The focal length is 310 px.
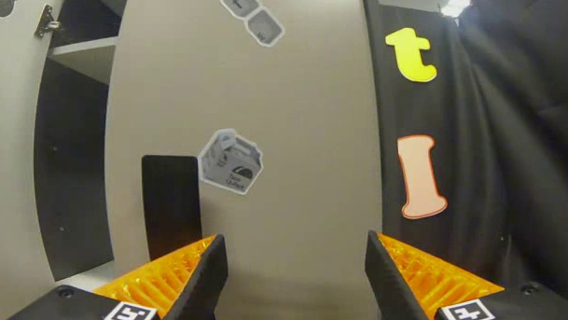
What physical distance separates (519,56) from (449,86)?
32.7 centimetres

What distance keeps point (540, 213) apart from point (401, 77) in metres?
0.729

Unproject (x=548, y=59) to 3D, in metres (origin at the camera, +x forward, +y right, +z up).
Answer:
(0.548, 0.753, 0.279)

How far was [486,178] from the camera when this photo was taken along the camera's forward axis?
0.853 metres

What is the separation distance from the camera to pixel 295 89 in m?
0.273

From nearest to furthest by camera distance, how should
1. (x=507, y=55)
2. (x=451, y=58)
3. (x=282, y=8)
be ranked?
(x=282, y=8) < (x=507, y=55) < (x=451, y=58)

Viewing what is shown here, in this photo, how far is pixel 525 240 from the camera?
69.7 centimetres

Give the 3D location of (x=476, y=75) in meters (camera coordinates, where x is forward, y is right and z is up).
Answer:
(0.928, 0.739, 0.339)

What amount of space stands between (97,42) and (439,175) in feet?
3.308

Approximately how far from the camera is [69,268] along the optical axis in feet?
1.342

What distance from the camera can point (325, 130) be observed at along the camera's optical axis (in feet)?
0.924

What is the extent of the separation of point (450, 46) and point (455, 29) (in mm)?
114

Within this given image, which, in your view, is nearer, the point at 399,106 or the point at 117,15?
the point at 117,15

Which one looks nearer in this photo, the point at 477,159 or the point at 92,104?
the point at 92,104

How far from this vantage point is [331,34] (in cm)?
28.3

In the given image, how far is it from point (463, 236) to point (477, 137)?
39.7 centimetres

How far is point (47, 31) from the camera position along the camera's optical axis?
0.319 m

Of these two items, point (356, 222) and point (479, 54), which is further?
point (479, 54)

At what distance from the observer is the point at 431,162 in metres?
0.915

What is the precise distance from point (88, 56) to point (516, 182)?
116.7cm

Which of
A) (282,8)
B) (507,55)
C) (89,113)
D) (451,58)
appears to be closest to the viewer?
(282,8)

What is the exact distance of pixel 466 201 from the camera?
875 millimetres

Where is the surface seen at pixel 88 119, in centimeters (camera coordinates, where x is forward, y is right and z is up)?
(48.0, -37.6, 7.0)
